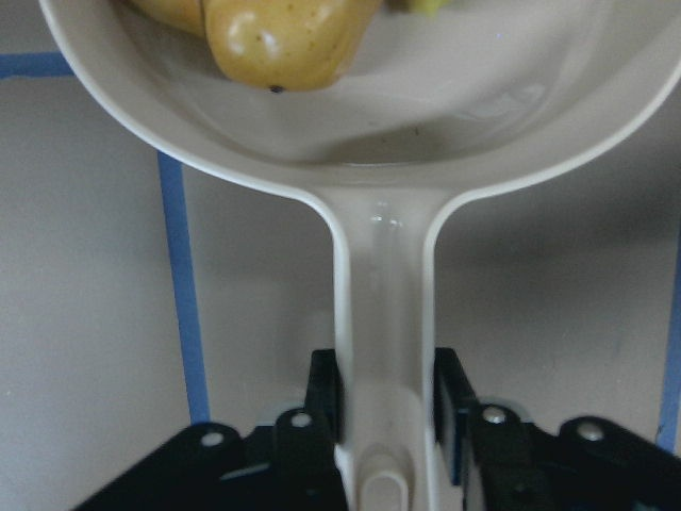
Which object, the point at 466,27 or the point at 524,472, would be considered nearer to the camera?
the point at 524,472

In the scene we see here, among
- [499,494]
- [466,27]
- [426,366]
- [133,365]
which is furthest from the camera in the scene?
[133,365]

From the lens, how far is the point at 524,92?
212mm

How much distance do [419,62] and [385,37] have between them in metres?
0.017

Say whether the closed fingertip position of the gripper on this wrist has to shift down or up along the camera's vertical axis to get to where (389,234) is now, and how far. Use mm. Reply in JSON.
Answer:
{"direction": "up", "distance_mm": 45}

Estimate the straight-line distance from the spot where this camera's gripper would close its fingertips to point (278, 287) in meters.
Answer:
0.093

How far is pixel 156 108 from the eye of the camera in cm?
18.0

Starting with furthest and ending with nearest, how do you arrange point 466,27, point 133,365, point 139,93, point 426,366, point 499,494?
point 133,365, point 466,27, point 139,93, point 426,366, point 499,494

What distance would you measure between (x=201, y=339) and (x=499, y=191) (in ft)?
0.524

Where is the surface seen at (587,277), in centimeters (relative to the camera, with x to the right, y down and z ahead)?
(11.6, 1.1, 24.1)

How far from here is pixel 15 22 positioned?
0.683ft

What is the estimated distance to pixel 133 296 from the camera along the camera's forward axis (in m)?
0.236

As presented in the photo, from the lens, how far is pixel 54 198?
225 millimetres

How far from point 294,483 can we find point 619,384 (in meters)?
0.230

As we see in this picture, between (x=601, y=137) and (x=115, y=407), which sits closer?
(x=601, y=137)

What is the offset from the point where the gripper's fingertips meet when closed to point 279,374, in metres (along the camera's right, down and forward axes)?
(-0.046, 0.021, 0.088)

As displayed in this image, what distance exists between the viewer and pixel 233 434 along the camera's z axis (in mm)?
107

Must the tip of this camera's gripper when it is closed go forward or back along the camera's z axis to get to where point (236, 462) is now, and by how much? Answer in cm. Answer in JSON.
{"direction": "back", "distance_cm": 5.6}

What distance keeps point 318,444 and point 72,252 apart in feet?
0.598

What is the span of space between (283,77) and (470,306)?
0.136 meters

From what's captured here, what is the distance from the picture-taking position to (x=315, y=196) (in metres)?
0.156

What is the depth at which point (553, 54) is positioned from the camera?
20.8 cm

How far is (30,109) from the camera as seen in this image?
21.6 cm

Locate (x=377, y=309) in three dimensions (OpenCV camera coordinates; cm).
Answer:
(0.9, 1.7, 15.3)

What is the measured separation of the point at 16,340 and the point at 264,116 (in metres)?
0.163

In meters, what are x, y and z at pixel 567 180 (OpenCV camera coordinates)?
(0.101, -0.034, 0.230)

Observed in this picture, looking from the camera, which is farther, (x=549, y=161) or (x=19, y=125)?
(x=19, y=125)
